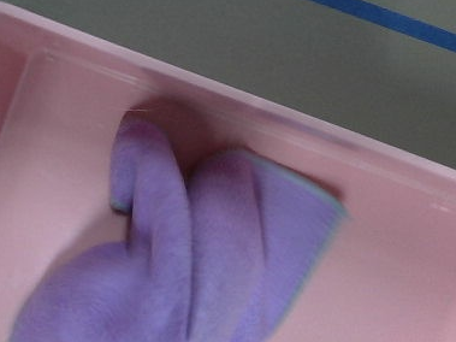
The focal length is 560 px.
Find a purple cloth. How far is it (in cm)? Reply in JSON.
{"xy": [185, 275], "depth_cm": 25.5}
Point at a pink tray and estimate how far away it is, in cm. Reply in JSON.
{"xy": [66, 40], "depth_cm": 23.1}
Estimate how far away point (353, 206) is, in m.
0.32
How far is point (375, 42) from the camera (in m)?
0.32
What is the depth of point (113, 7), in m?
0.32
